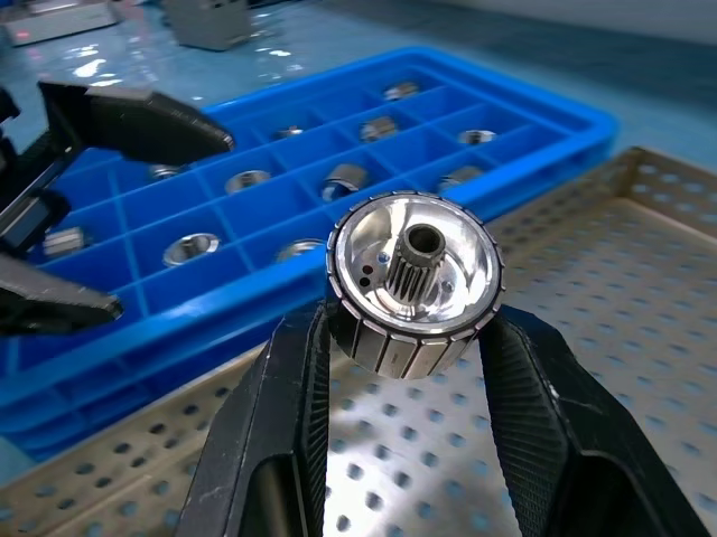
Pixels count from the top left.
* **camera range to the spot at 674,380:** 0.21 m
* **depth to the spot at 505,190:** 0.25 m
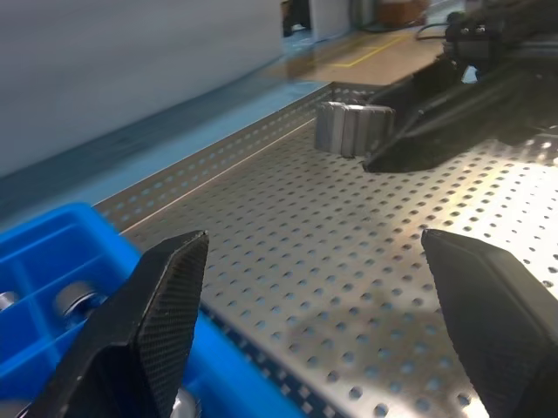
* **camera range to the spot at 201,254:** 0.10 m
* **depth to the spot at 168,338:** 0.07 m
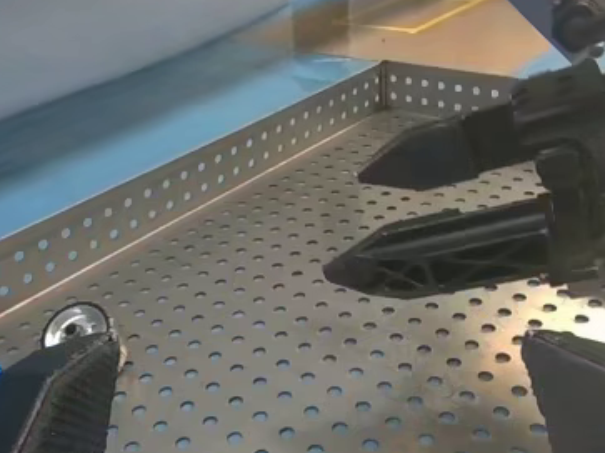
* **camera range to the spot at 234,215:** 0.43 m
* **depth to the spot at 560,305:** 0.32 m
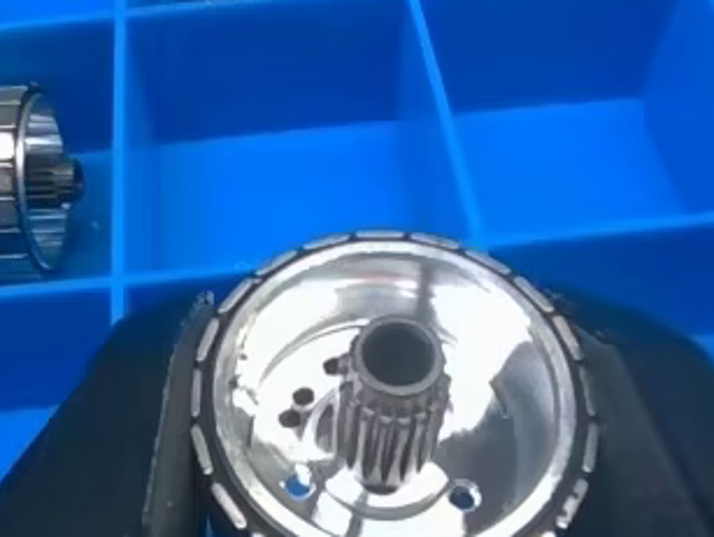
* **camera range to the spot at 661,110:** 0.18 m
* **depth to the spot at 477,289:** 0.09 m
